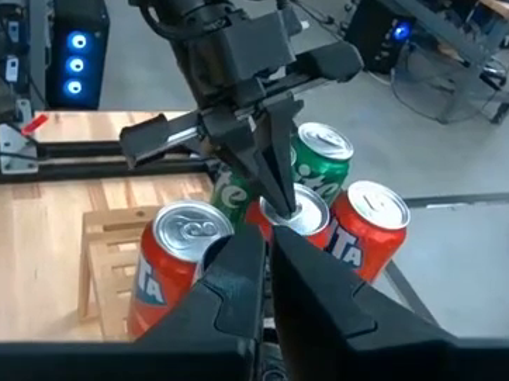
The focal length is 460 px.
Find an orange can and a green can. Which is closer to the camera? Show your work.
Orange can: at (189, 224), depth ≈ 30.5 cm
Green can: at (324, 148), depth ≈ 41.6 cm
Compare the depths: 30.5 < 41.6
Answer: orange can
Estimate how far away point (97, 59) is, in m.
2.055
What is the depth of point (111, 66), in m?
2.665
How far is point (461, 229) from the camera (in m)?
2.249
